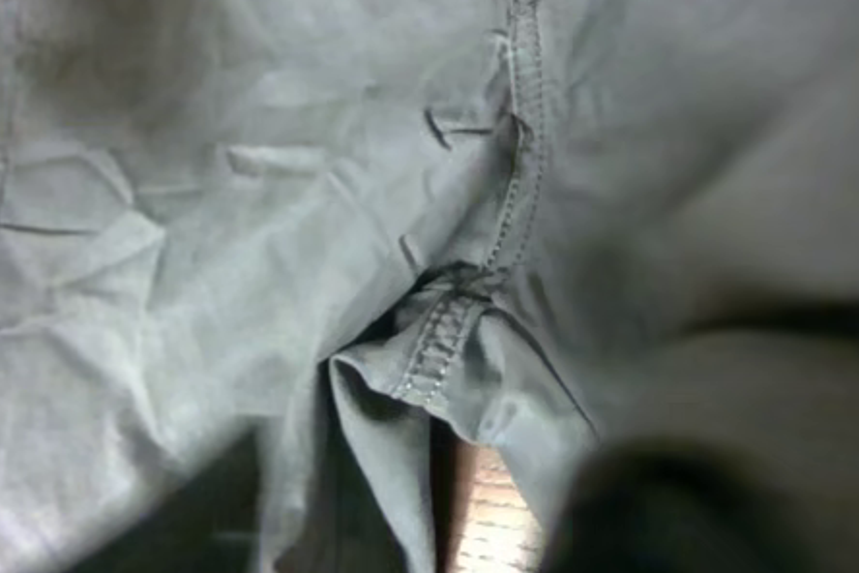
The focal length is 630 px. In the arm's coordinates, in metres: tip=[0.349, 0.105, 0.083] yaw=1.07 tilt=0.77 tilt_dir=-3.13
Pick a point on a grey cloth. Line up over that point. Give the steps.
Grey cloth: pixel (571, 173)
Spot straight below the gripper: (575, 433)
Offset right in the picture: about 0.001 m
Offset up in the picture: about 0.073 m
Picture right, in the arm's axes = (cos(yaw), sin(yaw)) = (cos(1.07), sin(1.07)) = (0.480, 0.877)
Picture up, in the arm's axes = (-sin(yaw), cos(yaw)) = (-0.877, 0.480)
Move = offset right * picture right + offset up * picture up = 0.001 * (0.480, 0.877) + 0.073 * (-0.877, 0.480) = (-0.064, 0.036) m
Goal = tip + move = (0.349, 0.105) + (-0.064, 0.036) = (0.285, 0.141) m
Length of the move = sqrt((-0.064)^2 + 0.036^2) = 0.073 m
Already lined up (within 0.02 m)? 0.073 >= 0.02, so no
